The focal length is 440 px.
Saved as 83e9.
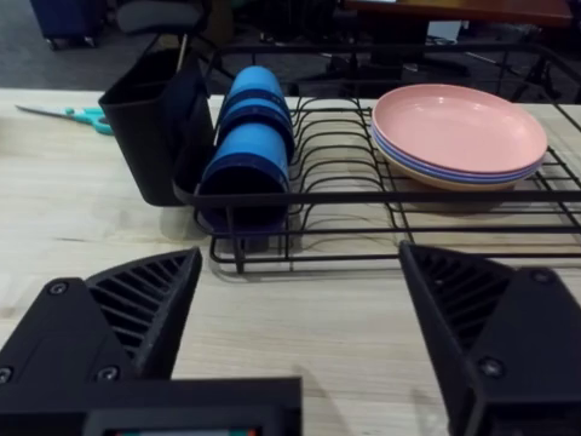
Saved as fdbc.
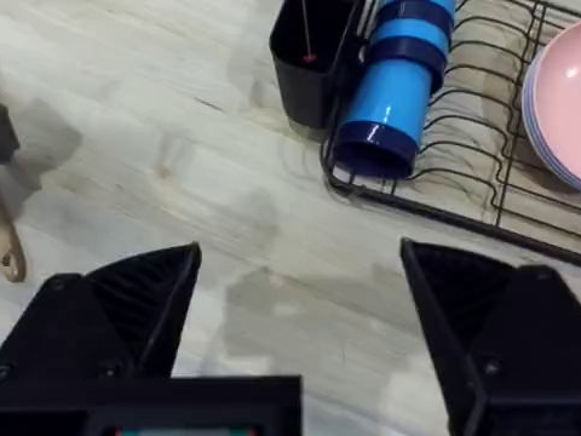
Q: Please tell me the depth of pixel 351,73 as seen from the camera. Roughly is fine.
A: 0.40 m
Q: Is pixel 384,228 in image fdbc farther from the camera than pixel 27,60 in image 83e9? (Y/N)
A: N
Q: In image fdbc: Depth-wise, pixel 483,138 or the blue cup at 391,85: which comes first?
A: the blue cup at 391,85
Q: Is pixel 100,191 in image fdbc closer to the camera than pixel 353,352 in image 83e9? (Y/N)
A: N
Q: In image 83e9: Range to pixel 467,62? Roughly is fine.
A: 2.97 m
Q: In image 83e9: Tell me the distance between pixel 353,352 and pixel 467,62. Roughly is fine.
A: 3.11 m
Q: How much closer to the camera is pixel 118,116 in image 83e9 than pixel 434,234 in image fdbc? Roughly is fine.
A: 0.12 m
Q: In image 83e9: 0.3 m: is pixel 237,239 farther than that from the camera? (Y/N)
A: Y
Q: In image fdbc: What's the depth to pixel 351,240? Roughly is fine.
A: 0.44 m
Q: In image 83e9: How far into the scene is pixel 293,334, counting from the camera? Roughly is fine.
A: 0.34 m
